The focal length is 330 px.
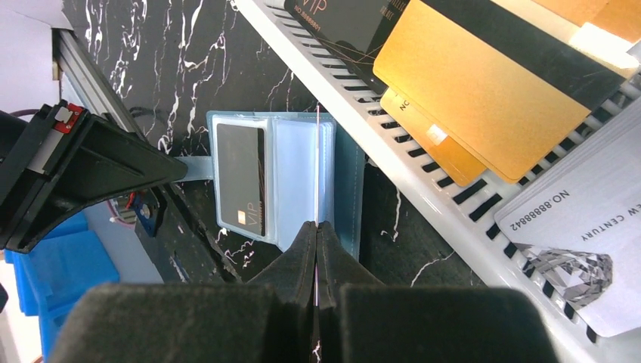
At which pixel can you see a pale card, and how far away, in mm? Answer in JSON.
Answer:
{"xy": [575, 219], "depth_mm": 121}

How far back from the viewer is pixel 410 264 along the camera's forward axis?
19.3 cm

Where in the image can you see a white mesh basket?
(423, 190)

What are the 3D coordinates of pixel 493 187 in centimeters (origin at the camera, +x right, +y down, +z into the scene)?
(8.1, 0.1, 15.3)

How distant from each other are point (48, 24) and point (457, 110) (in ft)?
2.263

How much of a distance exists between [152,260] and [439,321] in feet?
1.624

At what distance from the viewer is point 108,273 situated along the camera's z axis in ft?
1.841

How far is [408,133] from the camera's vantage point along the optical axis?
0.538 feet

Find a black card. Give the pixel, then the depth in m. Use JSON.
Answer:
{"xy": [348, 23], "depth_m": 0.175}

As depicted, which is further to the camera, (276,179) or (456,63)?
(276,179)

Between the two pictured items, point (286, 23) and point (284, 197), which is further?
point (284, 197)

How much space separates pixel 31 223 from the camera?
207mm

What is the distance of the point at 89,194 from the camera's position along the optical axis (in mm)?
234

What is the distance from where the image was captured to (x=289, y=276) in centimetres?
8.5

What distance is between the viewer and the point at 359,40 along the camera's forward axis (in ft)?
0.566

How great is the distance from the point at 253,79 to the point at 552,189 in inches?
8.26

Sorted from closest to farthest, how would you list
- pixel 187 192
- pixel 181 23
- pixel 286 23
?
pixel 286 23, pixel 181 23, pixel 187 192

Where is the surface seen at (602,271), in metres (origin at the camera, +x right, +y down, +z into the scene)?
(0.102, 0.031, 0.118)

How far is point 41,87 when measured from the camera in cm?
59.2

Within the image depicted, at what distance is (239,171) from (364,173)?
0.108 metres
